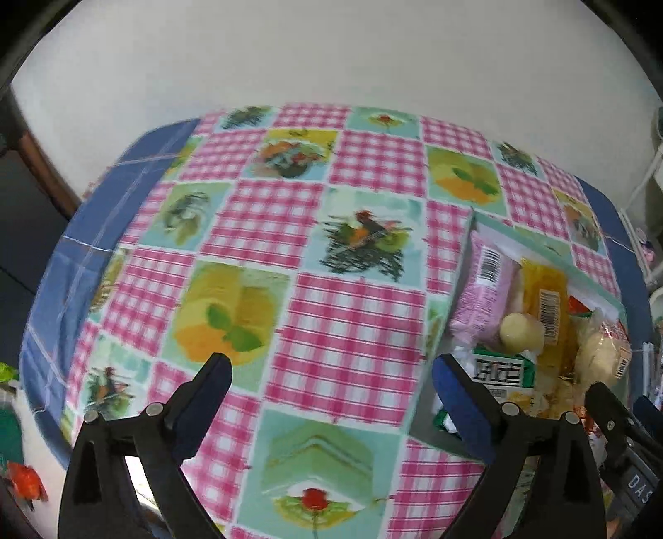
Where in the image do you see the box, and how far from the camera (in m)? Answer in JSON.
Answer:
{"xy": [468, 249], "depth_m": 0.217}

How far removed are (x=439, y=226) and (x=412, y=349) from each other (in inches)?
5.71

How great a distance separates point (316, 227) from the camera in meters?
0.27

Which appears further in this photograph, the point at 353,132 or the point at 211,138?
the point at 211,138

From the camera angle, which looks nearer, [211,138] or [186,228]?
[186,228]

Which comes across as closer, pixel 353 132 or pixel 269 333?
pixel 269 333

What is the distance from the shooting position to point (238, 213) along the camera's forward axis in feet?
0.94

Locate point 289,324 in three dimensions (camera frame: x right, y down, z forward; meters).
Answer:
(-0.036, 0.035, 0.225)

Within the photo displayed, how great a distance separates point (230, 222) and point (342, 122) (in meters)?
0.24

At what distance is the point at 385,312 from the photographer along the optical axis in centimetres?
22.5

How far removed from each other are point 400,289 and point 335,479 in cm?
17.8

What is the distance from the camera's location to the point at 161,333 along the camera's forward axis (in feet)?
0.73

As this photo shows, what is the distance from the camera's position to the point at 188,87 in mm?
365

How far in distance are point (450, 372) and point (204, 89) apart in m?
0.62

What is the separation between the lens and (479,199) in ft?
0.91

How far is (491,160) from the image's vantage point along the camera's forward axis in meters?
0.31

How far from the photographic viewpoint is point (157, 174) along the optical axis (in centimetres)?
35.5

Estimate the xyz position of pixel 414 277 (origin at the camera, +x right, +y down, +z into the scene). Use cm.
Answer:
(8.2, -0.7, 23.9)
